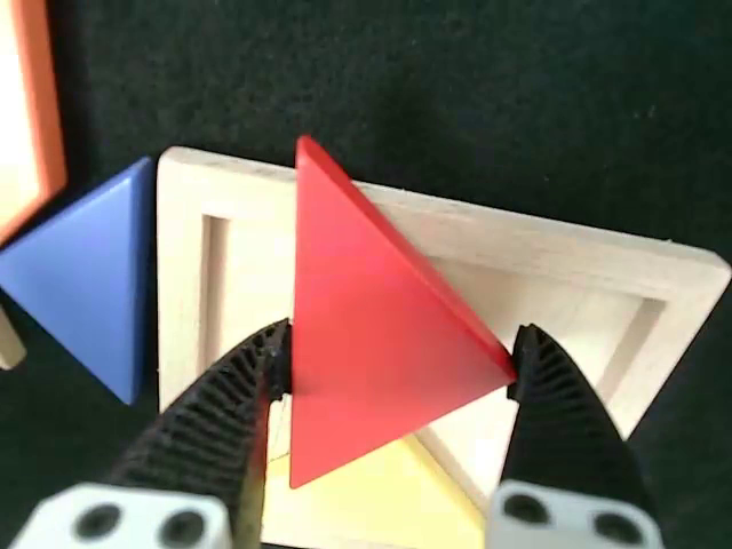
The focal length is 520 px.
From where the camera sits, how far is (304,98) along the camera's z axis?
113 millimetres

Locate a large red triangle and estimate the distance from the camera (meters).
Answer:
(366, 332), 0.111 meters

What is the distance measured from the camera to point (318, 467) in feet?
0.43

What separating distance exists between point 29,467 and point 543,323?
172 mm

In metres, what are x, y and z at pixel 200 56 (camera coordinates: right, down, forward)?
(-0.033, -0.044, 0.110)

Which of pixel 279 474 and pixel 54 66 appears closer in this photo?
pixel 54 66

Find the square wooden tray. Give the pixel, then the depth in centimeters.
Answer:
(458,228), 11.8 centimeters

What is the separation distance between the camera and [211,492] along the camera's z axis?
8.0 cm

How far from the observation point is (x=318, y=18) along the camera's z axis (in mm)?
105

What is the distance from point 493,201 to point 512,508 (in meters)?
0.07

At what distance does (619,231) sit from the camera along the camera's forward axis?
0.12 m

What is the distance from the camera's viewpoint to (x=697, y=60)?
10.5 cm

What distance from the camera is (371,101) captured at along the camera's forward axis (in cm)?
11.3

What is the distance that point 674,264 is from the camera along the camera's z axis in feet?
0.39

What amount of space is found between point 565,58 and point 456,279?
0.179 feet

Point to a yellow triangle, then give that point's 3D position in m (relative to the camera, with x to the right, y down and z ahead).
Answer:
[378, 503], at (0.006, 0.076, 0.167)

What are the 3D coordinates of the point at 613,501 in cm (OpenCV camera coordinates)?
(3.7, 3.4, 7.6)

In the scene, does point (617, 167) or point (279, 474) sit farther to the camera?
point (279, 474)

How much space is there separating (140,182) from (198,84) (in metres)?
0.03
